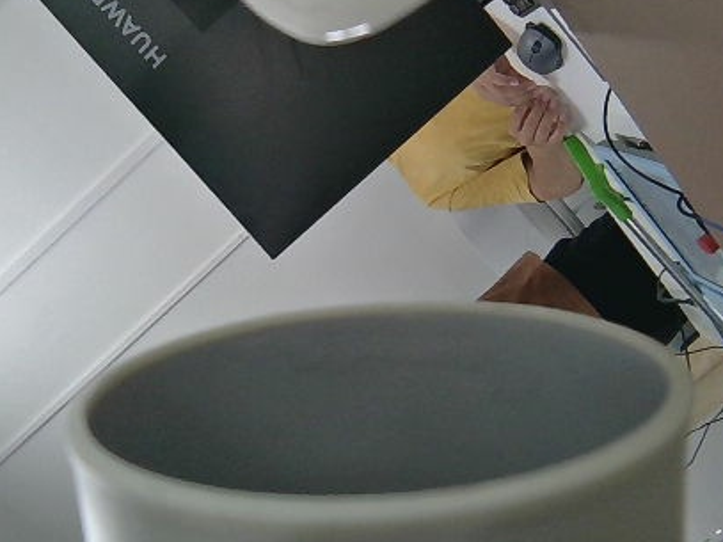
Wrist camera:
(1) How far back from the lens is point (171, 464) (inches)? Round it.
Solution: Roughly 5 in.
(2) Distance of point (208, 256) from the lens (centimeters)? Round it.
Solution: The camera is 274 cm from point (208, 256).
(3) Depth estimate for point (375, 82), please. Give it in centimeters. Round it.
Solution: The camera is 80 cm from point (375, 82).
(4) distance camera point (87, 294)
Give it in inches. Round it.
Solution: The depth is 106 in.
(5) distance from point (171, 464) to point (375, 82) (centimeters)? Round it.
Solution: They're about 70 cm apart.
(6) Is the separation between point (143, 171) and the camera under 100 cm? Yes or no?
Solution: No
